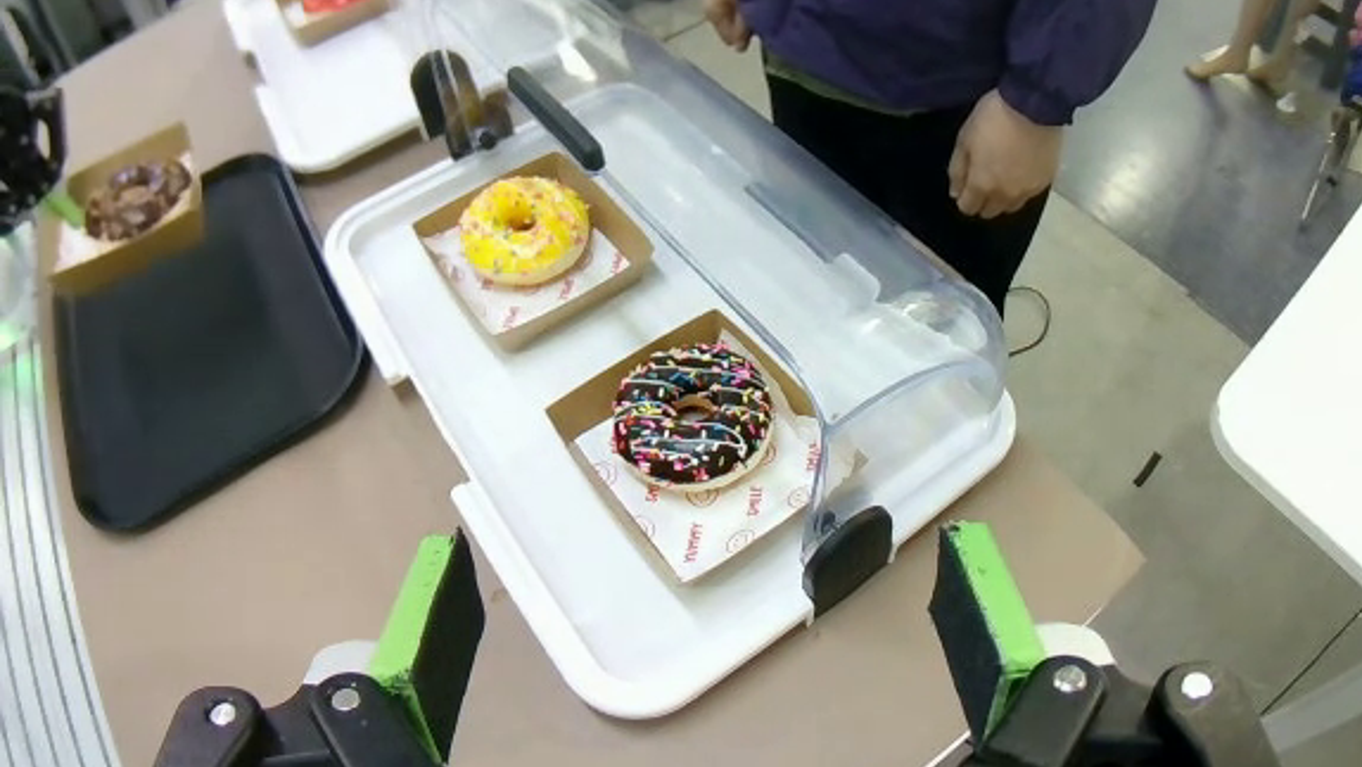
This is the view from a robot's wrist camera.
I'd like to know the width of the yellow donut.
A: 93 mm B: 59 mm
A

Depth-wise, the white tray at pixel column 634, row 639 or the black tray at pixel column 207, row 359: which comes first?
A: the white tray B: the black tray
A

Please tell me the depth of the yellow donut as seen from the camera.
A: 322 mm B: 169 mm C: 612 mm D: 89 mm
C

